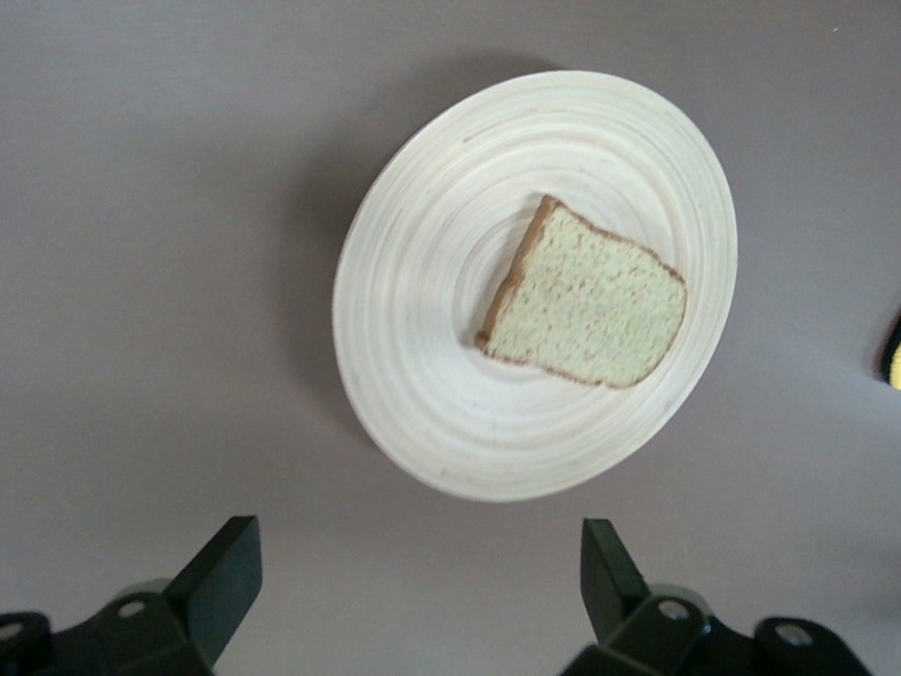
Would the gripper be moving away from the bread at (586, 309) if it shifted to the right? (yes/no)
No

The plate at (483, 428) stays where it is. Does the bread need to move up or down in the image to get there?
down

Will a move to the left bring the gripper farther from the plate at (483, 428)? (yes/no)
Yes

